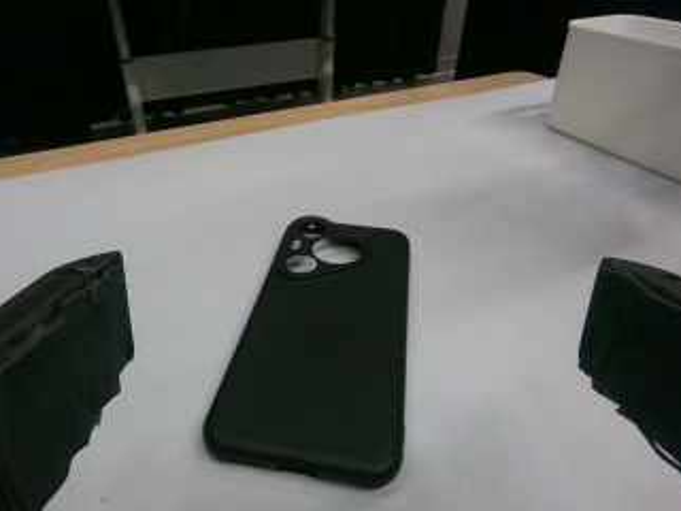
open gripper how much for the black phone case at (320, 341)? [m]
Close to 0.075 meters.

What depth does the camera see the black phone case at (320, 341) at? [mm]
The black phone case at (320, 341) sits about 214 millimeters away.

